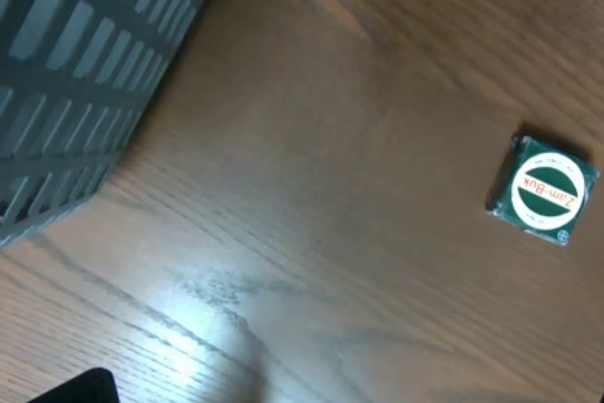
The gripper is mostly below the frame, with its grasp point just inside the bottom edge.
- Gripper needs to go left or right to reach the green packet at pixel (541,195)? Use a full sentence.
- Measured against the claw, the green packet at pixel (541,195) lies right.
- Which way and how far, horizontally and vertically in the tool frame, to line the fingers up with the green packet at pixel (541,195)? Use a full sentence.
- The in-plane displacement from the gripper axis to the green packet at pixel (541,195) amounts to 13.3 cm to the right and 7.0 cm down.
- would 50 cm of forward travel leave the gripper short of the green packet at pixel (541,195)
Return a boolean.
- False
